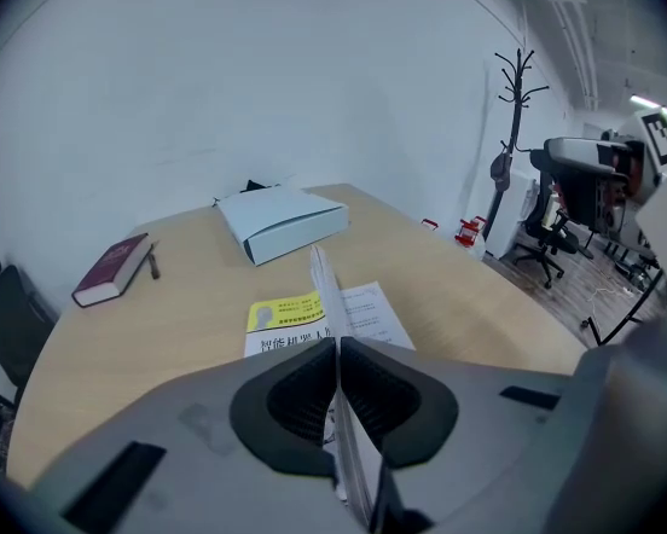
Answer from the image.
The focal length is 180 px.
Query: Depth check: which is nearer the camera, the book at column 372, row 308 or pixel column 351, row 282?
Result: The book at column 372, row 308 is closest.
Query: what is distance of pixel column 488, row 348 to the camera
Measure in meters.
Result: It's 0.185 m away.
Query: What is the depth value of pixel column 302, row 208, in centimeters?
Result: It's about 37.2 cm away.
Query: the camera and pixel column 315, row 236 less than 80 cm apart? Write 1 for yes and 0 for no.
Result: 1
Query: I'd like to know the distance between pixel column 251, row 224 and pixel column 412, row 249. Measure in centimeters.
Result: It comes to 32.5 cm.
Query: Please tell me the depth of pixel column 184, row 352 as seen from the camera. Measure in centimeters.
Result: Pixel column 184, row 352 sits about 19.1 cm away.
